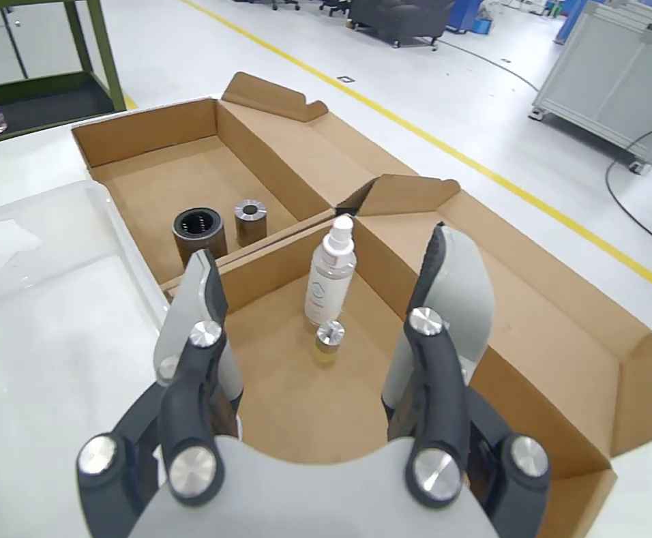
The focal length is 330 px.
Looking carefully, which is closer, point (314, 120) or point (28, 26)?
point (314, 120)

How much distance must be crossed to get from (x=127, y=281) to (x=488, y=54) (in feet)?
15.516

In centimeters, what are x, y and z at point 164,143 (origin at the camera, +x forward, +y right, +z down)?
(51.0, -26.4, -20.2)

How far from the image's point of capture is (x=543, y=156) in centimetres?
204.9

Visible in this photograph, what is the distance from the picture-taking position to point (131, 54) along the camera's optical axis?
2095 mm

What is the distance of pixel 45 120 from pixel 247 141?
77.8 cm

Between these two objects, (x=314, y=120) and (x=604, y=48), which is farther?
(x=604, y=48)

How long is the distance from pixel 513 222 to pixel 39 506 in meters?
1.731

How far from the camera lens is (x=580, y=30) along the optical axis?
199.3 cm

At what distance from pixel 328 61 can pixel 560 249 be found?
2.234 m

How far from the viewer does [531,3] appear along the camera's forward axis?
232.45 inches

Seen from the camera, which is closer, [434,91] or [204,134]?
[204,134]

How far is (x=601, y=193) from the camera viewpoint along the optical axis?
6.084ft

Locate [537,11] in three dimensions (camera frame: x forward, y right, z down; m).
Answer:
(5.891, 4.318, -5.230)

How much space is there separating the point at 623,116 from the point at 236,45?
290.5 cm

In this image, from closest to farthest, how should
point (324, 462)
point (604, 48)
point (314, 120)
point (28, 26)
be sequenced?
point (324, 462) → point (314, 120) → point (28, 26) → point (604, 48)

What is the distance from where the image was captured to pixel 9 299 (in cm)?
33.6

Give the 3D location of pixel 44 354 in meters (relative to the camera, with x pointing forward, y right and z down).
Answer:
(0.309, -0.272, 0.083)

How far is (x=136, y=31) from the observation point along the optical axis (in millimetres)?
2399

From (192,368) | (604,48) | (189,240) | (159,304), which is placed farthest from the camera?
(604,48)

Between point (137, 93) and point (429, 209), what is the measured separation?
1.978 meters

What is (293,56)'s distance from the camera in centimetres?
251.0

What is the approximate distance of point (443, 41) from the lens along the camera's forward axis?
3.698 meters
